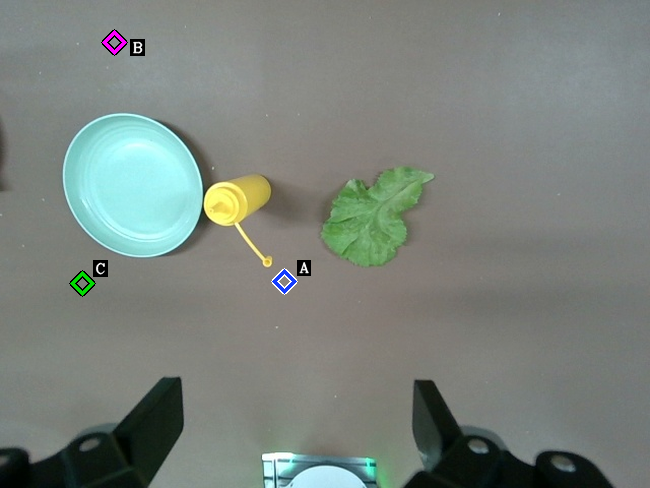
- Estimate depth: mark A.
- 59.2 cm
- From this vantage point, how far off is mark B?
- 51.5 cm
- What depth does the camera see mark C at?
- 61.2 cm
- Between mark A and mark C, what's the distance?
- 32.1 cm
